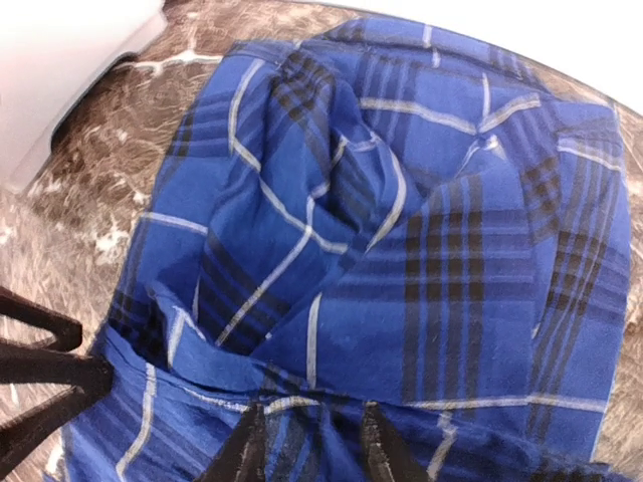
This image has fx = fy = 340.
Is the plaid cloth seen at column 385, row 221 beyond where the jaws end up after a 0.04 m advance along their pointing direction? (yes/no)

yes

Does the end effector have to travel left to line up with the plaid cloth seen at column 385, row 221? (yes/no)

no

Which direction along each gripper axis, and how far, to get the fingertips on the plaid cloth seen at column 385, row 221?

right: 0.030 m, up: 0.033 m, forward: 0.071 m

